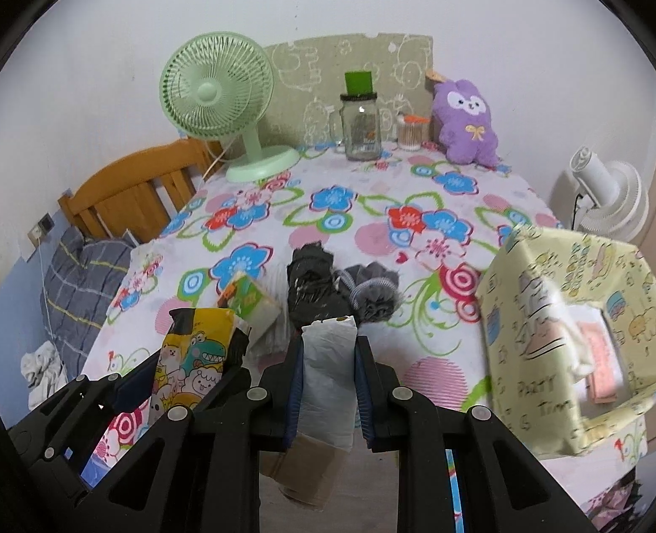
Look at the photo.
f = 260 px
Between the spot at (x=372, y=98) and the spot at (x=519, y=387), the nearer to the camera turns out to be the spot at (x=519, y=387).
Weighing the spot at (x=459, y=251) against the spot at (x=134, y=113) for camera distance, the nearer is the spot at (x=459, y=251).
In camera coordinates, the spot at (x=109, y=229) has a depth of 81 cm.
